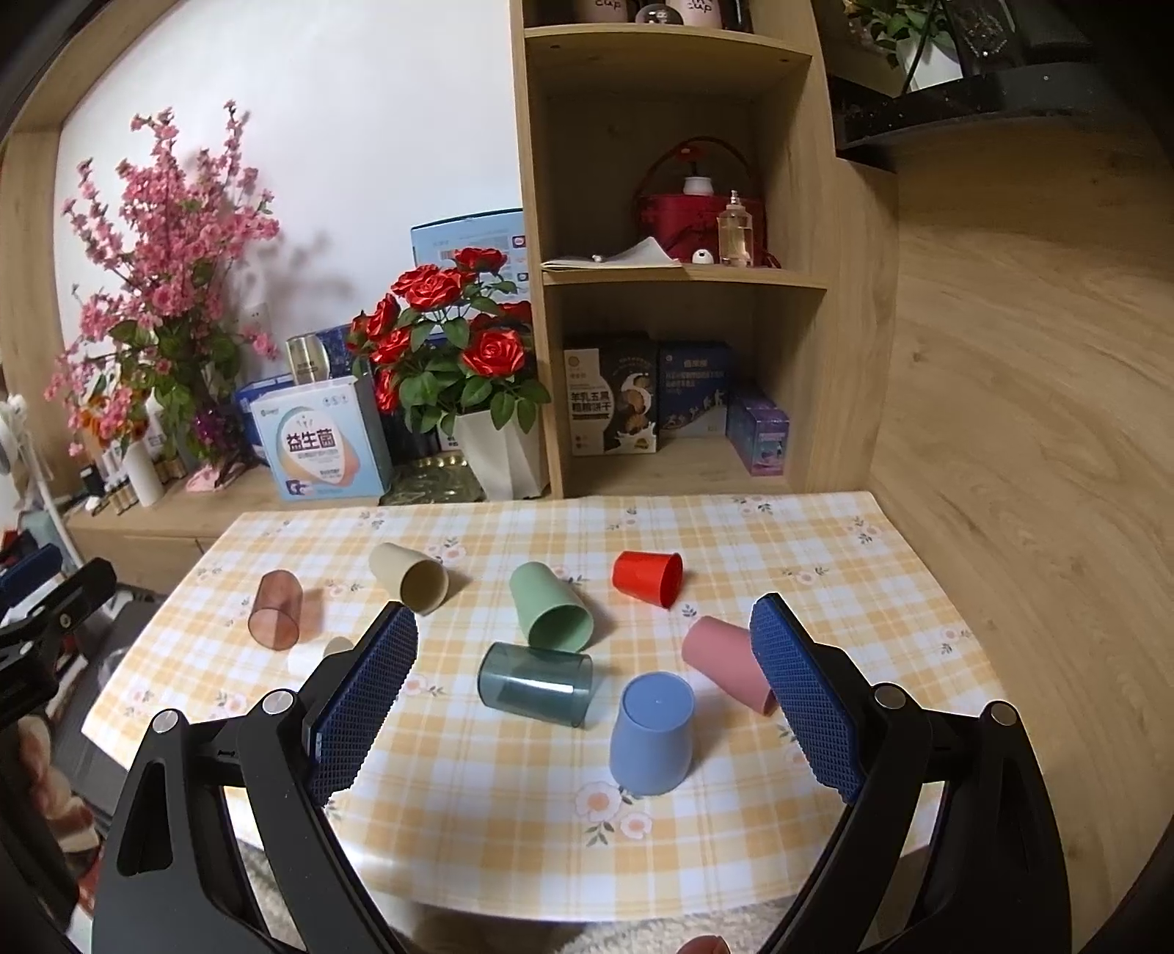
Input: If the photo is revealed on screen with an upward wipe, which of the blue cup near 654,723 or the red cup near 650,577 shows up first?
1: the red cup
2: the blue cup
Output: 2
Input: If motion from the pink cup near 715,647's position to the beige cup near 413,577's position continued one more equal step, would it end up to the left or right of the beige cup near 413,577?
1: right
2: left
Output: 2
